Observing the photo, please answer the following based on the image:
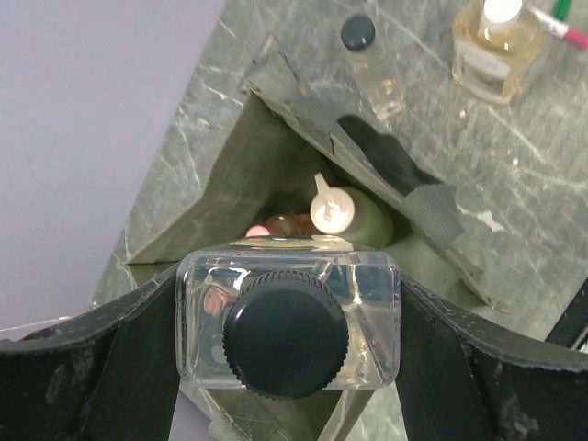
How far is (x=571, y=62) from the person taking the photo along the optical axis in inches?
17.59

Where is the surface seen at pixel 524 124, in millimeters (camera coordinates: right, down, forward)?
(301, -128, 463)

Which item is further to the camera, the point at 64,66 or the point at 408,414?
the point at 64,66

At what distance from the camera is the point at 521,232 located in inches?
18.01

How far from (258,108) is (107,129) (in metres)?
0.425

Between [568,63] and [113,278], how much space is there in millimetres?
840

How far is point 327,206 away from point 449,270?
22.1cm

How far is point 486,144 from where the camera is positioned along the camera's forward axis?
1.575 feet

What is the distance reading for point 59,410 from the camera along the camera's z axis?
0.063 meters

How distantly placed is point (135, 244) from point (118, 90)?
29.7cm

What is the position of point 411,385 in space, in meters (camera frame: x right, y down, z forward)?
(0.036, 0.050, 0.109)

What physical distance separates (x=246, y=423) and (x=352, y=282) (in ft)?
0.716

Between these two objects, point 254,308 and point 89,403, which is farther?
point 254,308

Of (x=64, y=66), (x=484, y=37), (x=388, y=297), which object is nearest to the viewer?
(x=388, y=297)

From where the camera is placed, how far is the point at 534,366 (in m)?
0.057

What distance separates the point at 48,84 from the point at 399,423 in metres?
0.686

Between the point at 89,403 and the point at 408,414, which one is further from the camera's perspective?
the point at 408,414

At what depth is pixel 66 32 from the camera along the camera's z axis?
48.7cm

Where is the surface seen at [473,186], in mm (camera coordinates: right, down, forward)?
(244, -49, 483)

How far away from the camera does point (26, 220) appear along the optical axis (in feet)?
1.873

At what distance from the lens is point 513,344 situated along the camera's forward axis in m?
0.072

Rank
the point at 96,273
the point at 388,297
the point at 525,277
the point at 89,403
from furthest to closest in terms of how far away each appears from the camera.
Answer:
the point at 96,273 → the point at 525,277 → the point at 388,297 → the point at 89,403

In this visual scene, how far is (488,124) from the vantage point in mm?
481
